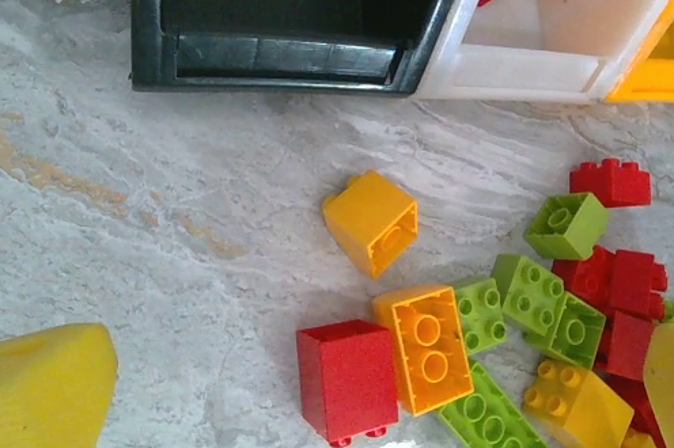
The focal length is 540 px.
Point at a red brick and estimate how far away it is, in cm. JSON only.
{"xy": [345, 379], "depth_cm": 21.2}
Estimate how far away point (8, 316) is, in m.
0.19
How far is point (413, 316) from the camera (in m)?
0.23
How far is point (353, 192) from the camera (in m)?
0.24
